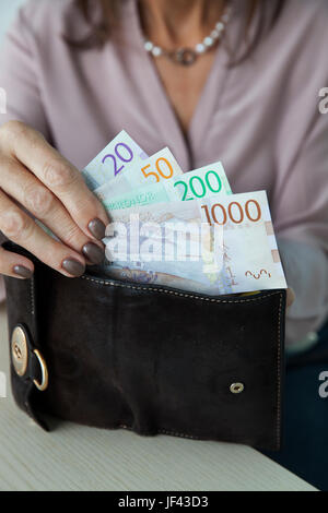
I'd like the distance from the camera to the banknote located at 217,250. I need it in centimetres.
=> Roughly 51.7 cm.
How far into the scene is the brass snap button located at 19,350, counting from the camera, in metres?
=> About 0.551 m from the camera.
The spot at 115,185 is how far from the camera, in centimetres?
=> I'd estimate 53.1 cm.
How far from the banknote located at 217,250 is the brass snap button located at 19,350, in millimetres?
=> Roughly 155 mm in a straight line.
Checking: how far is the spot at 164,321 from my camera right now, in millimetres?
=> Around 512 mm.
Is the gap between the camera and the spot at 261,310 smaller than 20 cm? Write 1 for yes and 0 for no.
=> 0
